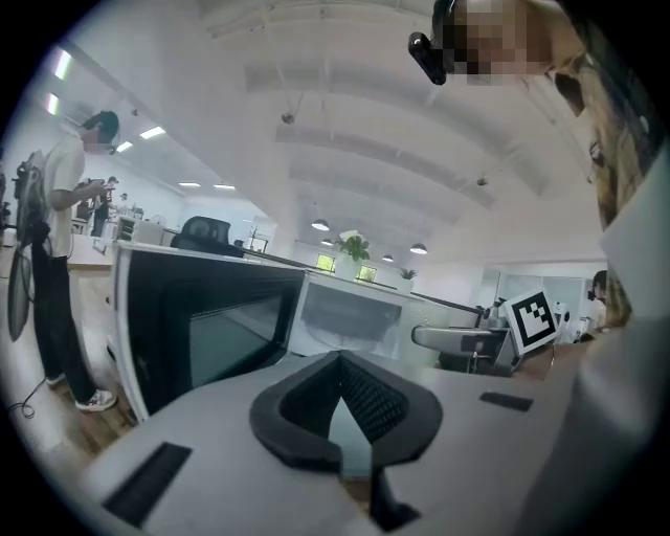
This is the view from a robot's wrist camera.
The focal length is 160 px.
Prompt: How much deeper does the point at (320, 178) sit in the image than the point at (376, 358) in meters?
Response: 4.02 meters

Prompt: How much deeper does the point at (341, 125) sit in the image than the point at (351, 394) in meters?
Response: 2.27 meters

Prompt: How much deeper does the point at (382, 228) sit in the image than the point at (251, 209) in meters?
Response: 0.82 meters

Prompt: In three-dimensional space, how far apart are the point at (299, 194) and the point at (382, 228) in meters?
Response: 3.06 meters

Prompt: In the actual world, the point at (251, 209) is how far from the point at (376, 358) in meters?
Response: 5.58 meters

